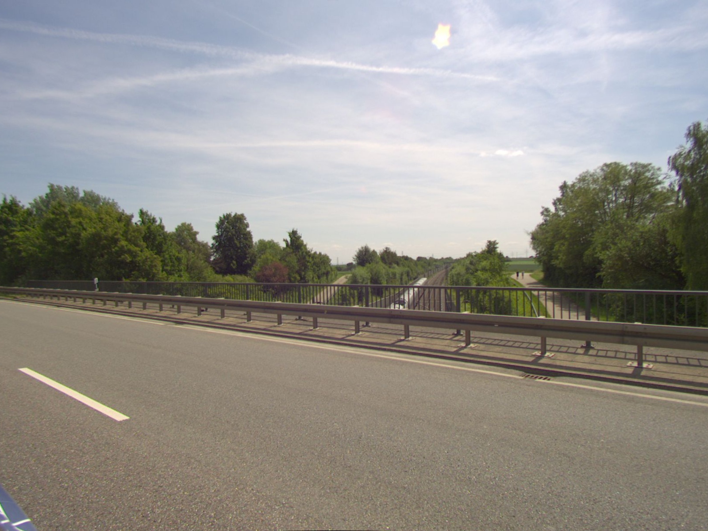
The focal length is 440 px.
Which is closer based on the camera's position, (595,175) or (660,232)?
(660,232)

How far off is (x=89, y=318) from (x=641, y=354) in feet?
52.7

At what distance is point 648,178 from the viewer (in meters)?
52.7

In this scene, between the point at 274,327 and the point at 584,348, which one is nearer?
the point at 584,348

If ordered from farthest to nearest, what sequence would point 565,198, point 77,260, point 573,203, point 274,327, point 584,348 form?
point 565,198, point 573,203, point 77,260, point 274,327, point 584,348

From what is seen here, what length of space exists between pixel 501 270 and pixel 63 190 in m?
63.1

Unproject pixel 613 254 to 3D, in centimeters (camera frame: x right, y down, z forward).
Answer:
(2156, -92, 3772)

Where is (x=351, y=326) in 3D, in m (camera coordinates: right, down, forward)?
(-0.08, 1.47, 10.83)

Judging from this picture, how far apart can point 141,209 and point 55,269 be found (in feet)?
40.4

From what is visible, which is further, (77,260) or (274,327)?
(77,260)

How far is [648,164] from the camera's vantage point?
5231 cm

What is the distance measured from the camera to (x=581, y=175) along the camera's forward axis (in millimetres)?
62095

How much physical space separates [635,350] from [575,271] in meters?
60.5

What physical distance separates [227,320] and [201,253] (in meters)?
47.3

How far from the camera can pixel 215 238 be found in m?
74.2

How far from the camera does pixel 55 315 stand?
16.5m

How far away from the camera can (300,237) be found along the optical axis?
257 ft

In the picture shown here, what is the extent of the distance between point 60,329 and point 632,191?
5856 cm

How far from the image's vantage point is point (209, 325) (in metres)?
12.3

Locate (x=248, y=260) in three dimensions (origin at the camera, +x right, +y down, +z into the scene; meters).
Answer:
(-17.44, -0.76, 72.07)

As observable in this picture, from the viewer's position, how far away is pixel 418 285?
9946 mm

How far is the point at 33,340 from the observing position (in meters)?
9.98

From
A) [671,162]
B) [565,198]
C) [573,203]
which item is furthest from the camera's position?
[565,198]
